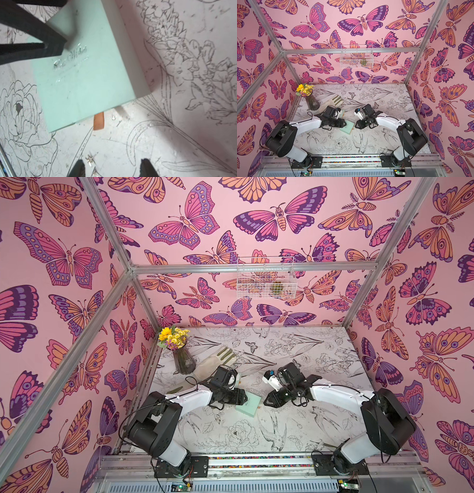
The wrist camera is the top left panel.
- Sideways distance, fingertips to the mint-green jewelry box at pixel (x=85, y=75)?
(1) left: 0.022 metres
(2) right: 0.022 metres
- (1) left: 0.022 metres
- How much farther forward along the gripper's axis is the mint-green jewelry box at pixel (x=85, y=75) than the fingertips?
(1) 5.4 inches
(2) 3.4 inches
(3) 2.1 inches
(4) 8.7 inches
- (3) 2.1 inches
